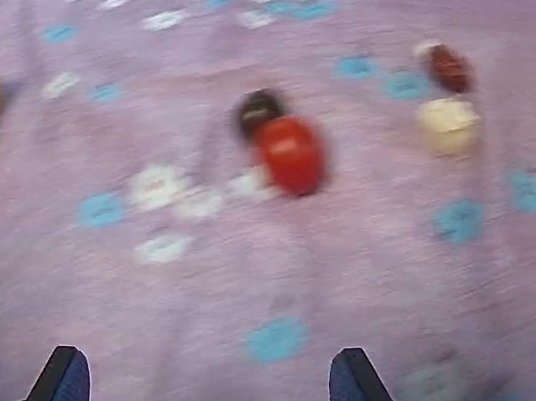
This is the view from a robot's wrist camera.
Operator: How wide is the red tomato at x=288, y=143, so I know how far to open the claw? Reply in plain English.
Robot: roughly 24 millimeters
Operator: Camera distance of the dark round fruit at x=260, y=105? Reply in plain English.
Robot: Looks like 224 millimeters.
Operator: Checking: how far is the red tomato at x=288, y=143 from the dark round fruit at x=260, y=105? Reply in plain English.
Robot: Estimated: 32 millimeters.
